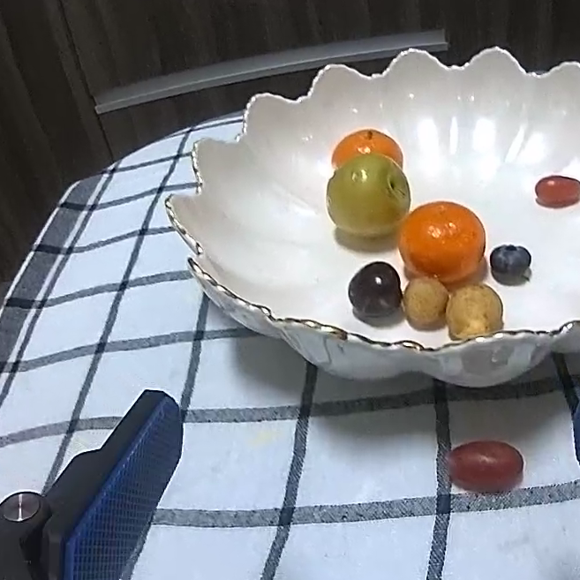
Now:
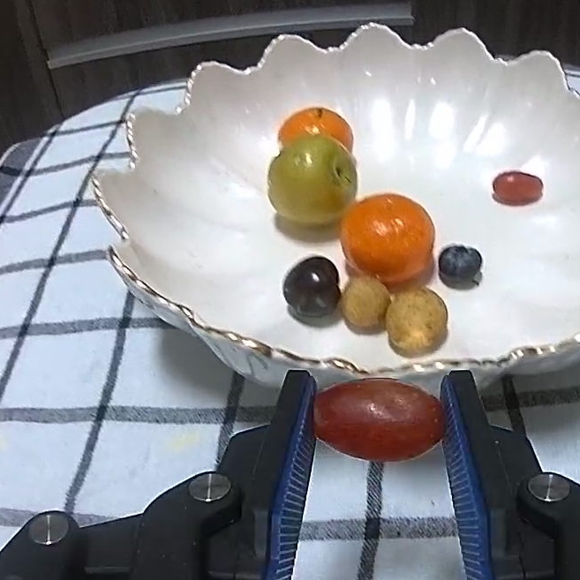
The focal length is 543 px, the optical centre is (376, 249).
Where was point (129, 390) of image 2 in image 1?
[207, 394]
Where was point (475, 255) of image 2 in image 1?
[524, 253]
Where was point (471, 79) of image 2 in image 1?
[508, 93]
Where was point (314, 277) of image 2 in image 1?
[377, 280]
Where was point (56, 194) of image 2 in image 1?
[122, 225]
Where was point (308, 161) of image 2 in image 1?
[364, 177]
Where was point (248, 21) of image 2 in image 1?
[288, 57]
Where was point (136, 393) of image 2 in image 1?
[214, 396]
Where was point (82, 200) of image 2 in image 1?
[148, 229]
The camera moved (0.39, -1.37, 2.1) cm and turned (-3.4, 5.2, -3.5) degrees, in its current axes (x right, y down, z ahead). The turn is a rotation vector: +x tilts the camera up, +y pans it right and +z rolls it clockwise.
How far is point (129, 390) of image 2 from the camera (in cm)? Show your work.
Match in image 1: (207, 394)
Lens distortion: too large to triangulate
Depth by eye: about 22.1 cm
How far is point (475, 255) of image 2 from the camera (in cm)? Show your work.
Match in image 1: (524, 253)
Lens distortion: small
With the camera's turn undone = (524, 253) rotated by (3.4, -5.2, 3.5) degrees = (473, 228)
Disparity in y = 228 - 255 = -27 px
Pixels from centre = 228 - 249 = -21 px
Depth = (focal length * move down - pixels from centre * move ahead) / disparity = (543 * (-1.37) - (-21) * 2.1) / (-27) = (-743.91 - (-44.1)) / (-27) = -699.81 / (-27) = 25.9 cm
